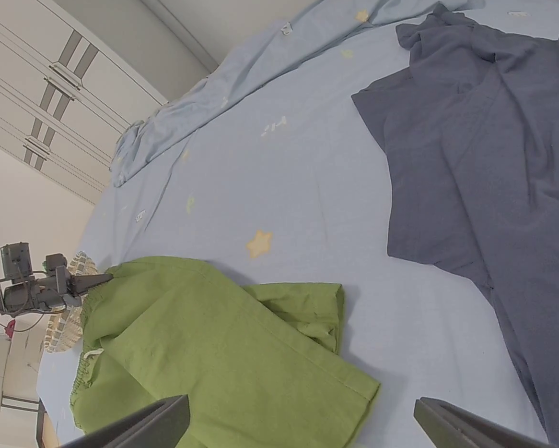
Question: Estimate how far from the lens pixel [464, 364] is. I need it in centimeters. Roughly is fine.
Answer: 12 cm.

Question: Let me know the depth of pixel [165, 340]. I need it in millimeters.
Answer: 238 mm.

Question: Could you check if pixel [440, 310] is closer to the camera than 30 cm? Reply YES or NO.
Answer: YES.

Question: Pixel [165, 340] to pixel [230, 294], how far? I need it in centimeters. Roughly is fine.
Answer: 10 cm.

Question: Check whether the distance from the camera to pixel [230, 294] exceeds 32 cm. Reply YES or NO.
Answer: NO.

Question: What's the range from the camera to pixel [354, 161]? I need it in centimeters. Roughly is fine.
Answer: 27 cm.

